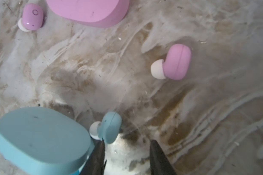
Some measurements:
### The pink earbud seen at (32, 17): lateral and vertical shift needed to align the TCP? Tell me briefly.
Approximately 7.8 centimetres to the left and 6.8 centimetres up.

